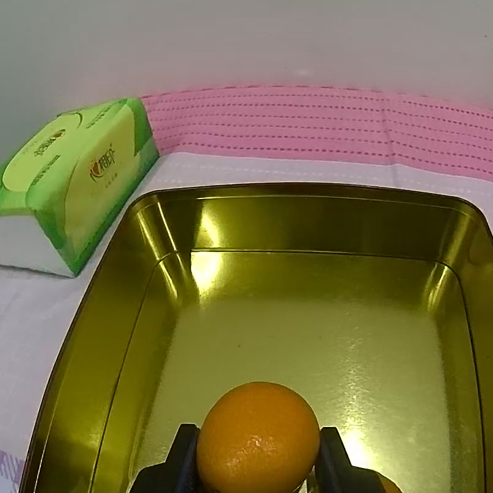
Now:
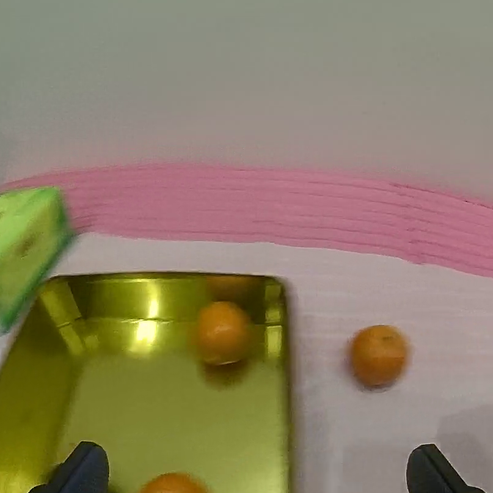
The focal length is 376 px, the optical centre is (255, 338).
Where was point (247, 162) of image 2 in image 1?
[356, 80]
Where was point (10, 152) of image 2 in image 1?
[68, 81]
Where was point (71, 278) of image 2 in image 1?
[169, 195]
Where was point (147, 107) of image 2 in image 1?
[235, 19]
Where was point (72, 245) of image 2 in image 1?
[160, 166]
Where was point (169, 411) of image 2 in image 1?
[317, 372]
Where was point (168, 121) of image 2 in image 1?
[261, 33]
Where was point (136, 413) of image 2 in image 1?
[271, 375]
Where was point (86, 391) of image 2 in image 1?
[195, 346]
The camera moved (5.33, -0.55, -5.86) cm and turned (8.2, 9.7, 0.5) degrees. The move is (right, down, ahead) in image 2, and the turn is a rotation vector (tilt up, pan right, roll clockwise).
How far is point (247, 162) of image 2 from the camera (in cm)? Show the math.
Match in image 1: (356, 80)
Lens distortion: too large to triangulate
Depth: about 41.0 cm
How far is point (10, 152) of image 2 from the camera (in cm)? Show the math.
Match in image 1: (68, 81)
Lens distortion: too large to triangulate
Depth: about 40.4 cm
